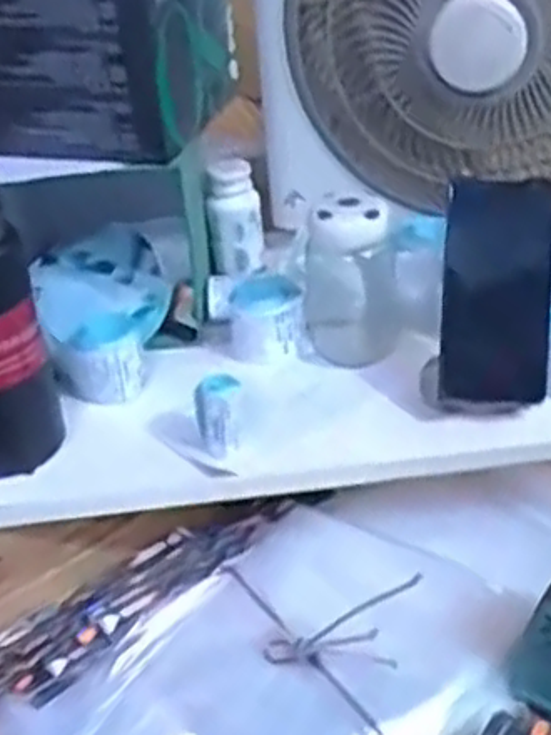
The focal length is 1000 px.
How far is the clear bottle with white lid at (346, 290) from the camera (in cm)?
80.7
